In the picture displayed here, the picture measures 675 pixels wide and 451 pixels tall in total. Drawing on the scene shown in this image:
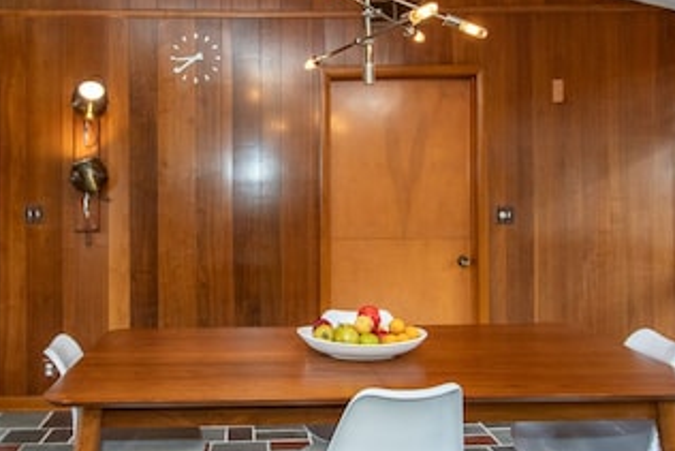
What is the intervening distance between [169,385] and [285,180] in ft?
7.12

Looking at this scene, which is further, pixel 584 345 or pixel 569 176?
pixel 569 176

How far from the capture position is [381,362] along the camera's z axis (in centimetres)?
220

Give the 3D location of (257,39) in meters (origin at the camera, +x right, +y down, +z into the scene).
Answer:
(-0.50, -1.15, 3.81)

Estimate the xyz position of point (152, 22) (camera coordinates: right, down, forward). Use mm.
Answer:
(-1138, -1243, 3725)

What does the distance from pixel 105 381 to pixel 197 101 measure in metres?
2.27

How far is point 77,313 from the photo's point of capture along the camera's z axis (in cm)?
377

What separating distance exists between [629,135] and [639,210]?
0.47m

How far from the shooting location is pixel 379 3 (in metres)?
3.93

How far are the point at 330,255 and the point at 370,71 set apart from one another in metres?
1.91

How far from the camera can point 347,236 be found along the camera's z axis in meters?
4.01

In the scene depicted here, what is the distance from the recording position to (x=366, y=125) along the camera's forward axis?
13.1 ft

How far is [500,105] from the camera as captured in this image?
4037mm

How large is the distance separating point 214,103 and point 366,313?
79.3 inches

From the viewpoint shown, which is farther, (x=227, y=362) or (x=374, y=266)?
(x=374, y=266)

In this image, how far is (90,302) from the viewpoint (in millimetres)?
3776

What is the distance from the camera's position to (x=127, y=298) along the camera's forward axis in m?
3.81

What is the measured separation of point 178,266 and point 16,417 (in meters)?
1.27

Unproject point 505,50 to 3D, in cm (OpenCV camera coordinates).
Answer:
(102, -109, 402)

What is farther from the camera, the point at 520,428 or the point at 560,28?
the point at 560,28

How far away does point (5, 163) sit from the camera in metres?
3.66
